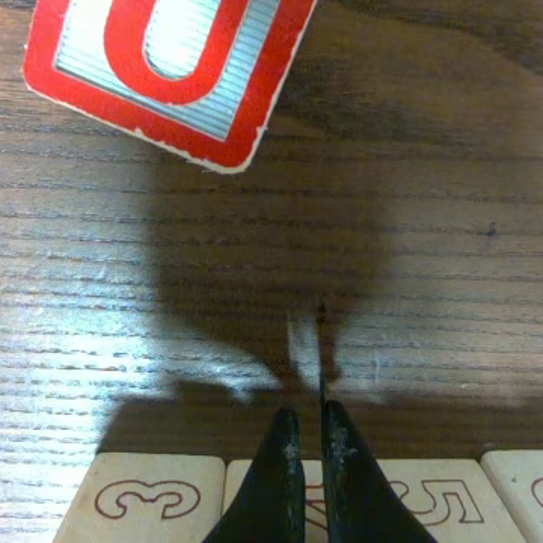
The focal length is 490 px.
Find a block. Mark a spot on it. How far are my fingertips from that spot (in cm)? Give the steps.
Where the fingertips would meet: pixel (298, 449), depth ~ 9.5 cm
Block: pixel (148, 495), depth ~ 10.0 cm
Ahead = object depth - fingertip depth = 10.0 - 9.5 = 0.5 cm
Right of the fingertips ~ -3.1 cm
Down from the fingertips ~ 1.2 cm
Total distance = sqrt(ahead**2 + right**2 + down**2) = sqrt(0.5**2 + (-3.1)**2 + 1.2**2) = 3.4 cm
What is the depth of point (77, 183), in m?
0.092
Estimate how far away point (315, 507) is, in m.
0.099
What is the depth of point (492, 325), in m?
0.107
